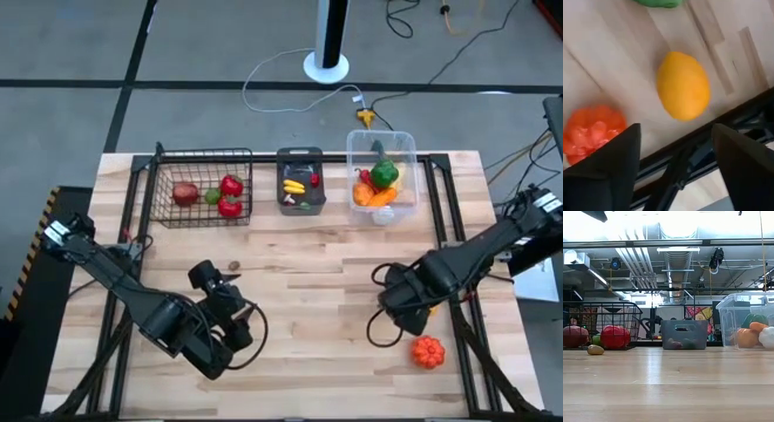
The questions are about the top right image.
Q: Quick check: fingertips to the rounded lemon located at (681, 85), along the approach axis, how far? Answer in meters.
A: About 0.089 m.
